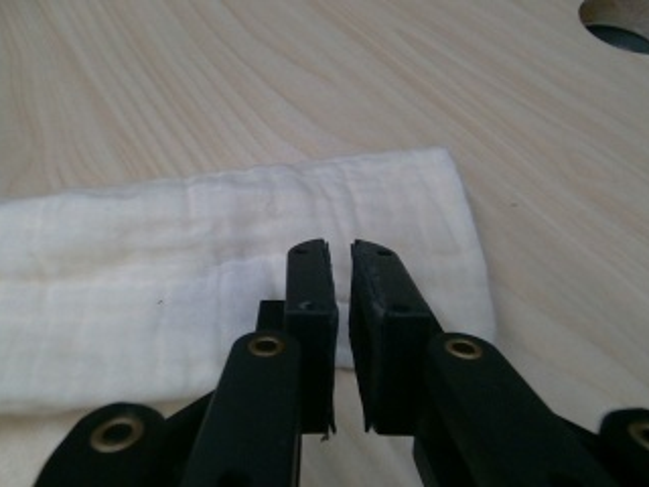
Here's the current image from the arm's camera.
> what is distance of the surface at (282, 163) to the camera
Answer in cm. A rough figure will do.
17 centimeters
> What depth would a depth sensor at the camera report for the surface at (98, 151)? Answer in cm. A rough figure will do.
17 centimeters
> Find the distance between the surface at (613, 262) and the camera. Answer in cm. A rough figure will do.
15 centimeters
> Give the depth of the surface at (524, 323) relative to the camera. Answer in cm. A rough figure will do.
14 centimeters
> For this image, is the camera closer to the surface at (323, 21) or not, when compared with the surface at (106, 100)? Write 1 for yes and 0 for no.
0
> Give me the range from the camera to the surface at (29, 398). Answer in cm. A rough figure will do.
12 centimeters
